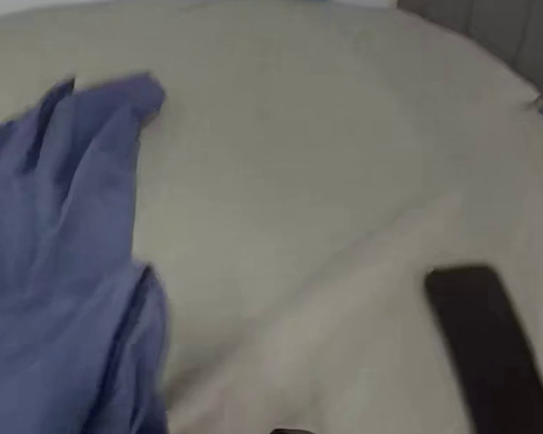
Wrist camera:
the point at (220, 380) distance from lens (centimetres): 20.7
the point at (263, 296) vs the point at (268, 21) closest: point at (263, 296)
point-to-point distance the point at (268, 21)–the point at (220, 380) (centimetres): 65.7
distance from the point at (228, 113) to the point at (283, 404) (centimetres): 29.3
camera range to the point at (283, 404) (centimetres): 20.4
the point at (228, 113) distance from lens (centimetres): 40.5
